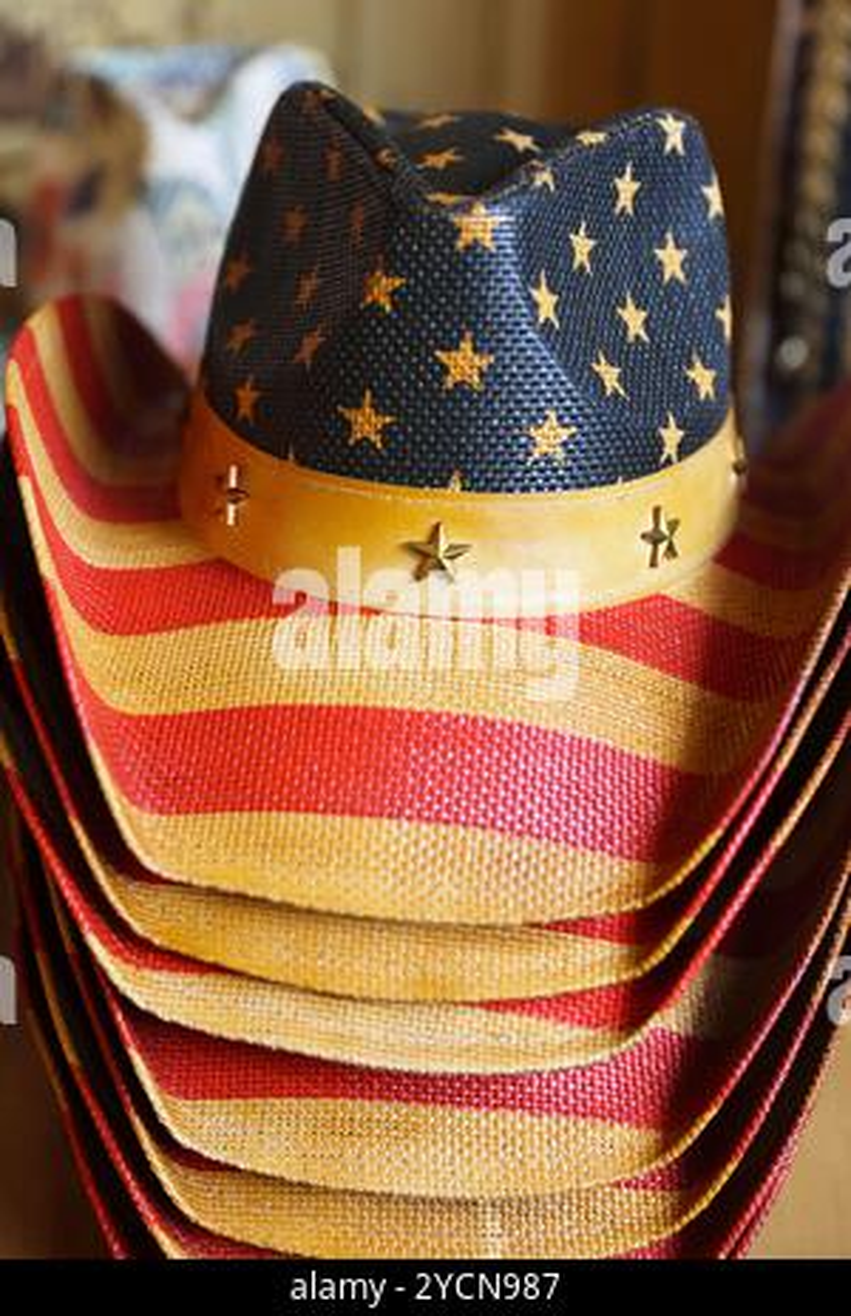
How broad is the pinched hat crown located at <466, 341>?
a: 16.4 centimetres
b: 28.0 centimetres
a
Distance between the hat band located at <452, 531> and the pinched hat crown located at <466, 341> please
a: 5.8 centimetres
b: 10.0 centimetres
a
